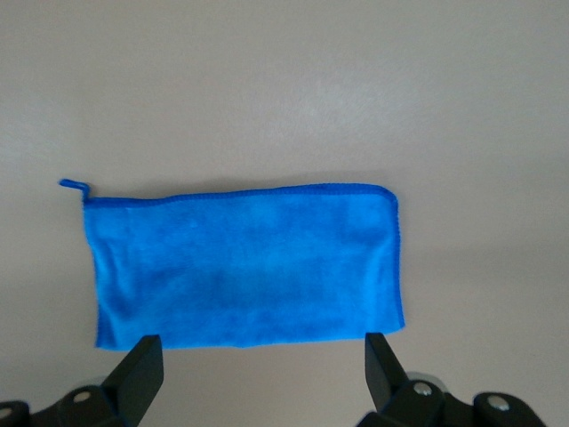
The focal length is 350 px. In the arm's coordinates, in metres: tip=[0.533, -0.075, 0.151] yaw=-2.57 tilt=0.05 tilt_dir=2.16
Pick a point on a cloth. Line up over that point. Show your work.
Cloth: at (287, 264)
Where the gripper would land: (273, 252)
Gap right in the image ≈ 0.013 m
Gap up in the image ≈ -0.011 m
Image right, in the arm's axes = (cos(yaw), sin(yaw)) = (cos(-2.57), sin(-2.57)) = (-0.841, -0.541)
Image up, in the arm's axes = (-sin(yaw), cos(yaw)) = (0.541, -0.841)
Move = gap right × image right + gap up × image up = 0.013 × (-0.841, -0.541) + (-0.011) × (0.541, -0.841) = (-0.017, 0.002) m
New position = tip + move = (0.533, -0.075) + (-0.017, 0.002) = (0.516, -0.073) m
Distance to move = √((-0.017)² + 0.002²) = 0.017 m
Lined up before the move (within 0.02 m)? 0.017 < 0.02, so yes
